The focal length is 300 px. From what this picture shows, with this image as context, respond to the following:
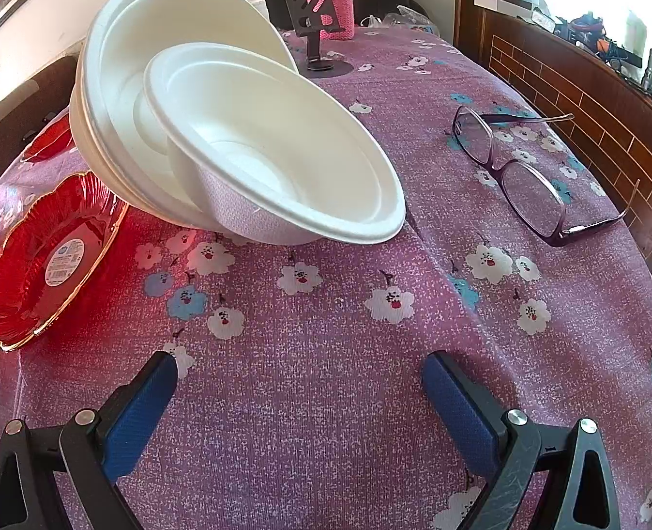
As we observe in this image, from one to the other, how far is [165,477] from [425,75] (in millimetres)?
412

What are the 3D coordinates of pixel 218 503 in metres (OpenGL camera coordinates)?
(-0.039, -0.094, -0.082)

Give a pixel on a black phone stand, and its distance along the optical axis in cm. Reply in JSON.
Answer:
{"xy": [313, 30], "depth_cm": 27.5}

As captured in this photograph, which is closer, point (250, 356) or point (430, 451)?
point (430, 451)

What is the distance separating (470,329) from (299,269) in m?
0.09

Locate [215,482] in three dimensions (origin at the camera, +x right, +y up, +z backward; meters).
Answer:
(-0.041, -0.086, -0.088)

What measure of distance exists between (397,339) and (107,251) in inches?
6.85

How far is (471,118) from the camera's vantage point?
7.93 inches

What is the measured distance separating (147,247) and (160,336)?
0.213 ft

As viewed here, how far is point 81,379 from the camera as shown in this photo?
4.32 inches

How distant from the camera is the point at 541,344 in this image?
0.12 m

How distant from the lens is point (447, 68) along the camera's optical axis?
0.29 metres

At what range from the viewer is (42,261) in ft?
0.52

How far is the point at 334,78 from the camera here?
291 mm

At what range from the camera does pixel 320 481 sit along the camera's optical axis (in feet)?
0.30

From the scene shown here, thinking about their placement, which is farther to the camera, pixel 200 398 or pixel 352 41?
pixel 352 41

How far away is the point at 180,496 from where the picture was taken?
83mm

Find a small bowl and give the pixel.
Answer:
(284, 165)

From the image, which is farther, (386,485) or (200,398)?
(200,398)
